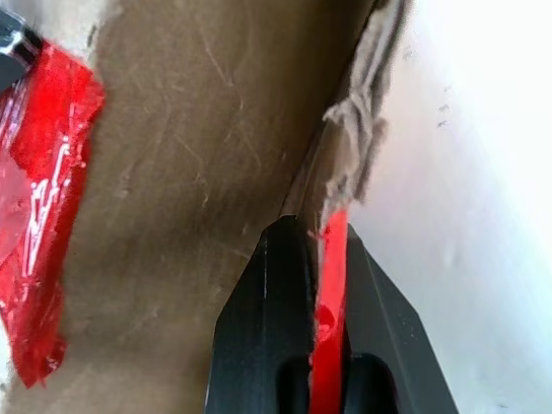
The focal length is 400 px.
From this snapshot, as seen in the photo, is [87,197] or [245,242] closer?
[87,197]

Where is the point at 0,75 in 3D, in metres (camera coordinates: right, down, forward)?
(-0.057, -0.027, 0.082)

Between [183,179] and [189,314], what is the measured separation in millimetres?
33

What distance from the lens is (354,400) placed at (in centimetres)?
6.2

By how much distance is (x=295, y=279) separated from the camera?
69mm

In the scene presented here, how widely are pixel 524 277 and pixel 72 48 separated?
10.5 centimetres

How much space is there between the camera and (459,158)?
9.9 cm

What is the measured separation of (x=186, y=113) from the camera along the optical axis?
0.245 feet

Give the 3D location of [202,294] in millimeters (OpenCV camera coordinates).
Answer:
(-17, 21, 95)

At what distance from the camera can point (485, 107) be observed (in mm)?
96

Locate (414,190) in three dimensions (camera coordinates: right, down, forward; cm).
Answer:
(3.7, -0.4, 10.5)

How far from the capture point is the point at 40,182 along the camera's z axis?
67 mm

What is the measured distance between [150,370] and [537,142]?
104 mm

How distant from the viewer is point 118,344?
0.278ft

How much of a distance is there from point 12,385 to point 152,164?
5.0 centimetres

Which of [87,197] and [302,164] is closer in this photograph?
[87,197]

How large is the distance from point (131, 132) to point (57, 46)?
0.022 metres

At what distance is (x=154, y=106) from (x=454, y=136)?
0.073 m

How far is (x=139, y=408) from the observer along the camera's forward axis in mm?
94

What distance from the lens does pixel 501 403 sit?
0.301 ft

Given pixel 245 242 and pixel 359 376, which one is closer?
pixel 359 376
